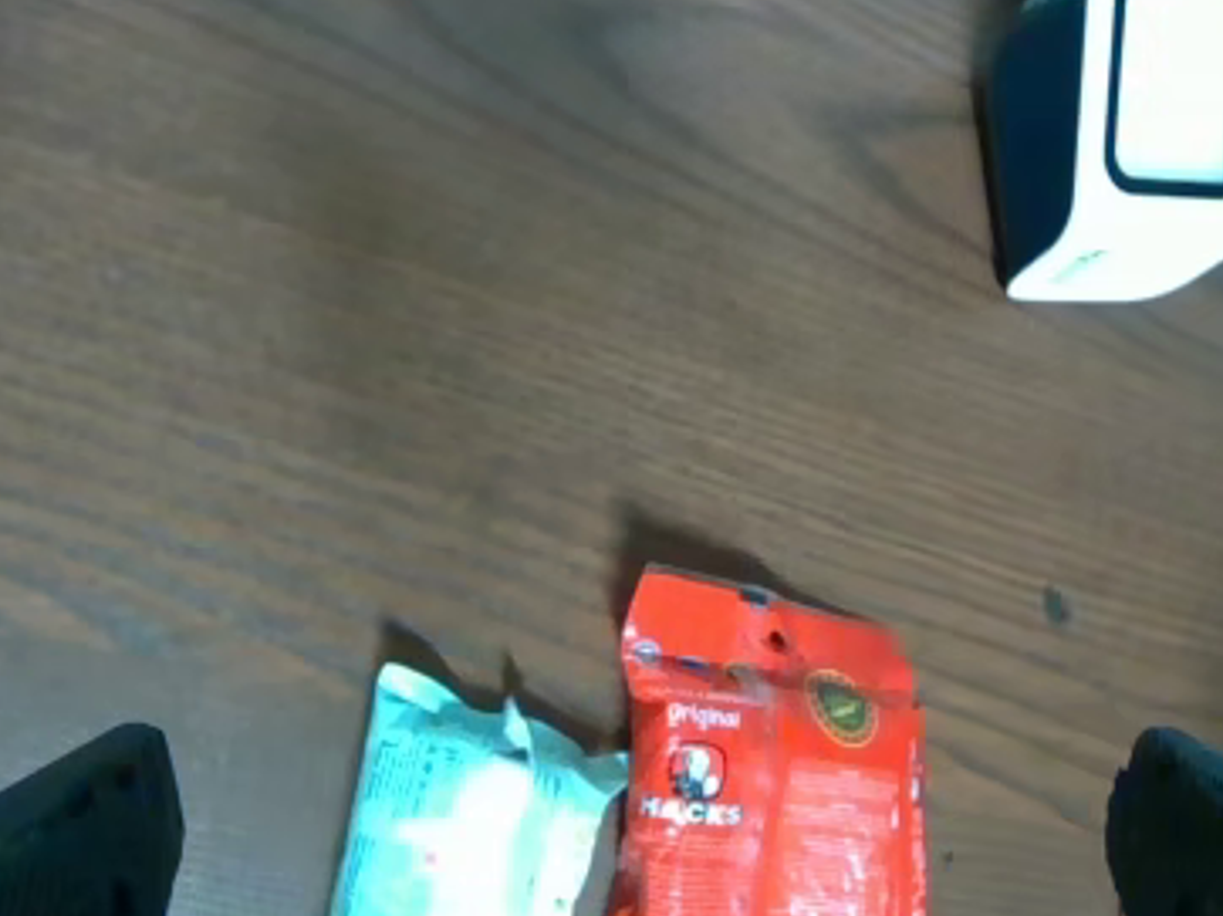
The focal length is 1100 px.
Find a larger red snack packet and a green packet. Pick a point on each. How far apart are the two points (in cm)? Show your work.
Larger red snack packet: at (768, 907), depth ≈ 33.3 cm
Green packet: at (481, 802), depth ≈ 31.7 cm
Difference across the image ≈ 9.3 cm
Depth difference = 33.3 - 31.7 = 1.6 cm
Distance = √(difference across the image² + depth difference²) = √(9.3² + 1.6²) = 9.4 cm
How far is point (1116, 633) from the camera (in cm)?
43.8
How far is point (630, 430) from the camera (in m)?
0.387
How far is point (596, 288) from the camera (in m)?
0.394
